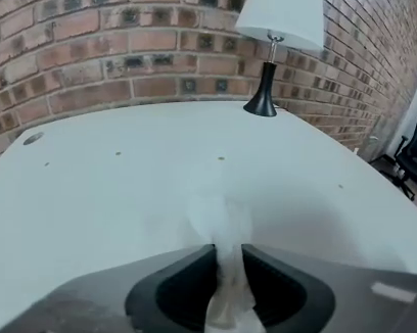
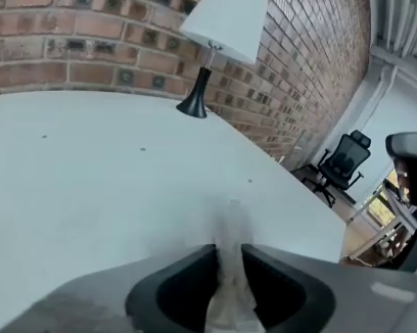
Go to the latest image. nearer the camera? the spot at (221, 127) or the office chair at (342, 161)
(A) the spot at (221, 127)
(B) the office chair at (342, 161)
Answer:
A
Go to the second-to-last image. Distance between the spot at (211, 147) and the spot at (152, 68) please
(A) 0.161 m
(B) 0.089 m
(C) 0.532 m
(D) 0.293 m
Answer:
D
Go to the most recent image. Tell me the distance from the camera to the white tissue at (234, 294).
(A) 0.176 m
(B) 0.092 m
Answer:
B
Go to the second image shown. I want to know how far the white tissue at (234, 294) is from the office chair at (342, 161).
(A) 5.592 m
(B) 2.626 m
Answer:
B
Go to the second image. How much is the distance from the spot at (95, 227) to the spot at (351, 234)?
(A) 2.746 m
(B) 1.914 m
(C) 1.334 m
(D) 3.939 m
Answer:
A
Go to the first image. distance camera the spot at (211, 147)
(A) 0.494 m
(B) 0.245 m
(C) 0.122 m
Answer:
B
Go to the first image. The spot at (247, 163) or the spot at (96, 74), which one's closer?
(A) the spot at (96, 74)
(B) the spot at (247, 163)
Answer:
B
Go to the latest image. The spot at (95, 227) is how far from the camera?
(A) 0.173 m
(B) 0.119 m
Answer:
B
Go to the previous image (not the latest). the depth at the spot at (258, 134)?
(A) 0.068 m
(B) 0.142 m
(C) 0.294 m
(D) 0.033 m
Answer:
C
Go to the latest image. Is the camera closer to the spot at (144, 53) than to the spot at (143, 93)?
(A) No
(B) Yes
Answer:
B
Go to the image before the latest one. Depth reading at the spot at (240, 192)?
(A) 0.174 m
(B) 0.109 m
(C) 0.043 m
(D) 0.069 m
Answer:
A
